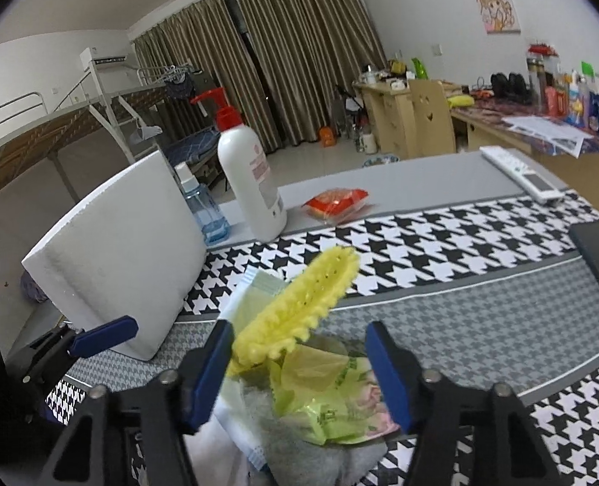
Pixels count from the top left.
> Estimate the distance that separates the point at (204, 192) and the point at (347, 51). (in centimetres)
363.3
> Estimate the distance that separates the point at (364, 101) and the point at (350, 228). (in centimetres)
279.5
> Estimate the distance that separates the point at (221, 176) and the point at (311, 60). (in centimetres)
206.0
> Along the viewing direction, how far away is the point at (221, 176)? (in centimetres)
344.1
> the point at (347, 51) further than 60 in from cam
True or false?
True
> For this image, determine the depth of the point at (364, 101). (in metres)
2.534
